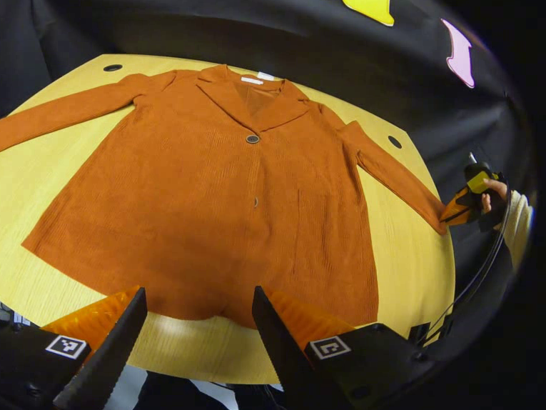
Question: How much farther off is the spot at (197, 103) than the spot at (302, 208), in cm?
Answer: Approximately 6.6 cm.

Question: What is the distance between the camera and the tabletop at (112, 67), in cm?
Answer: Approximately 39.9 cm.

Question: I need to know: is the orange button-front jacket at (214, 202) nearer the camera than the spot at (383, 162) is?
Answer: Yes.

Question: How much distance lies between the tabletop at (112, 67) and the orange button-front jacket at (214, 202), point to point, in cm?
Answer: Approximately 55.9 cm.

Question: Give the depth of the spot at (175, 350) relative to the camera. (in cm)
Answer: Approximately 16.7 cm.

